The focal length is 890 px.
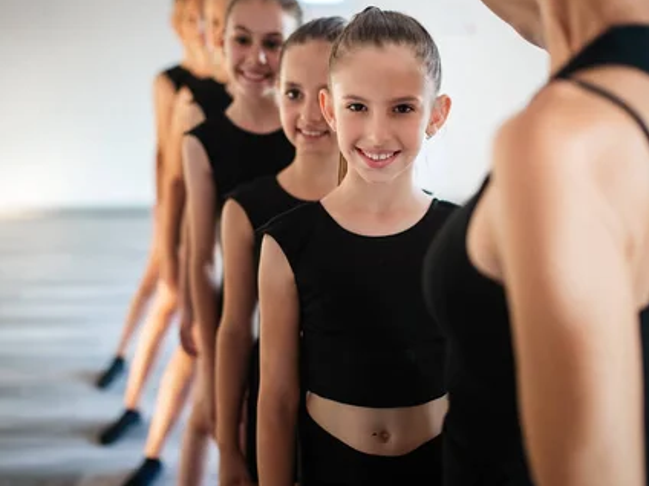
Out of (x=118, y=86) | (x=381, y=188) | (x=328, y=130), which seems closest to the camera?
(x=381, y=188)

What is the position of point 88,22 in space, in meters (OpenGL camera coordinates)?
(-1.55, 1.45, -5.81)

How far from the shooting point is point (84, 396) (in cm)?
305

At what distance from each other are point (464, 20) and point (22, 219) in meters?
5.29

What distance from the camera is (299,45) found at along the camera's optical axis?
4.20 ft

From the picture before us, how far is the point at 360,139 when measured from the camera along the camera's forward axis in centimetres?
98

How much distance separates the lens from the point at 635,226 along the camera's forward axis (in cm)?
53

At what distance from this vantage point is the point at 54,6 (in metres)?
5.79

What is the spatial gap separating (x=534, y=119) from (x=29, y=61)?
5879 millimetres

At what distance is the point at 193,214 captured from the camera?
1.71m

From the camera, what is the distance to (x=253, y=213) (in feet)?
4.27

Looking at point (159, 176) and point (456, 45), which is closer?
point (456, 45)

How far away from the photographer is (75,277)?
180 inches

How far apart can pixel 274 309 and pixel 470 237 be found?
496 millimetres

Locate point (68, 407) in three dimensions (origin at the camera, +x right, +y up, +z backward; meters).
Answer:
(-0.85, -0.54, -2.95)

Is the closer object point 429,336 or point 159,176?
point 429,336

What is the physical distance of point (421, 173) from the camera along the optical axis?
1.11 meters

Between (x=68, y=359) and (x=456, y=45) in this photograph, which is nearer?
(x=456, y=45)

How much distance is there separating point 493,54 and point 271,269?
2.79 feet

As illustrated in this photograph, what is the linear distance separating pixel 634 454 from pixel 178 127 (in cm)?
188

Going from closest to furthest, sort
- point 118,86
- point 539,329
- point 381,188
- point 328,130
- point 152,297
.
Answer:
point 539,329 → point 381,188 → point 328,130 → point 152,297 → point 118,86

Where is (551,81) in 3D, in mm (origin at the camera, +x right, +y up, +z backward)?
(142, 101, -559)

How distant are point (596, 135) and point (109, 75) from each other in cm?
572
